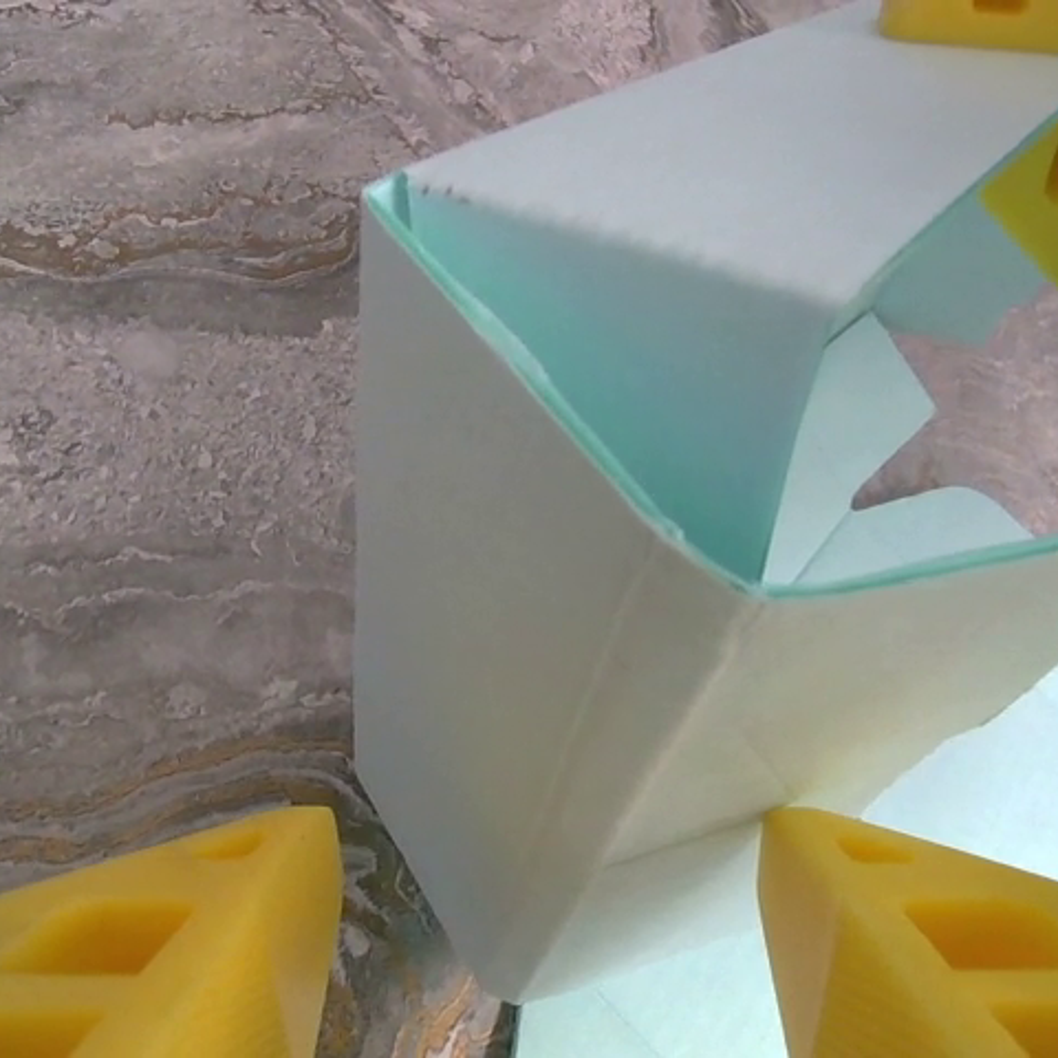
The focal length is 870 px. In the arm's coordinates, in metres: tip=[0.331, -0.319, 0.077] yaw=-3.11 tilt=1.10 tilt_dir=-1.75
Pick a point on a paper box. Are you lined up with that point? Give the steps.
Paper box: pixel (638, 633)
Spot straight below the gripper: (549, 855)
Offset right in the image: about -0.009 m, ignoring height (the point only appears right of the landing spot because of the viewpoint)
Offset up in the image: about 0.005 m
Image right, in the arm's axes = (cos(yaw), sin(yaw)) = (cos(-3.11), sin(-3.11)) = (-1.000, -0.032)
Image up, in the arm's axes = (-sin(yaw), cos(yaw)) = (0.032, -1.000)
Move = offset right * image right + offset up * image up = -0.009 * (-1.000, -0.032) + 0.005 * (0.032, -1.000) = (0.009, -0.005) m
New position = tip + move = (0.331, -0.319) + (0.009, -0.005) = (0.340, -0.324) m
Length of the move = sqrt(0.009^2 + (-0.005)^2) = 0.010 m
Lined up (within 0.02 m)? 0.010 < 0.02, so yes
